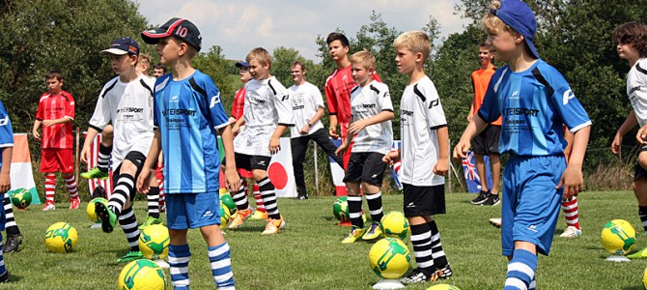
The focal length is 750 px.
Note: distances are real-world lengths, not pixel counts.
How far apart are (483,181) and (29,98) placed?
67.9 ft

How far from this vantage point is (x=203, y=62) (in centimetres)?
5578

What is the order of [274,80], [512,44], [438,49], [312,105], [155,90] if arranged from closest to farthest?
[512,44] < [155,90] < [274,80] < [312,105] < [438,49]

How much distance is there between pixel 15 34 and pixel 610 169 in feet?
70.8

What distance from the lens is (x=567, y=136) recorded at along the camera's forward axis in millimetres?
5969

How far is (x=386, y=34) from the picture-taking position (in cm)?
3447

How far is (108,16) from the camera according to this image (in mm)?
31266

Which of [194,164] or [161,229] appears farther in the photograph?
[161,229]

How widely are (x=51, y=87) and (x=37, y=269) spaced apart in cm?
854

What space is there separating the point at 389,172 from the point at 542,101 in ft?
55.3

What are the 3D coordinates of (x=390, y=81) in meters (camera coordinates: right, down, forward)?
(2.81, -2.65, 31.59)

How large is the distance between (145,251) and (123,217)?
0.46m

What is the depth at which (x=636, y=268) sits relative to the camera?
6.91 metres

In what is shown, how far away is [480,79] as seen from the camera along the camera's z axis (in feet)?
42.6

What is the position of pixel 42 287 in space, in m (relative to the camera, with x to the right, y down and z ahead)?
(-2.38, 1.20, 6.36)

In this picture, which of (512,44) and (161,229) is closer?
(512,44)

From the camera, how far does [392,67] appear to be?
33.7 metres

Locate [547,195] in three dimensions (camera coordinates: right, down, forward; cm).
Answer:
(133, 30, 450)

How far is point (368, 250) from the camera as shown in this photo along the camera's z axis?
8328mm

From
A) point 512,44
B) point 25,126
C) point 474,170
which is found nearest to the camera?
point 512,44

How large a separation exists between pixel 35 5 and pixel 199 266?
25.7 m

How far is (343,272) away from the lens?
6.95 meters

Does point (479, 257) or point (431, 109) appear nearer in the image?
point (431, 109)
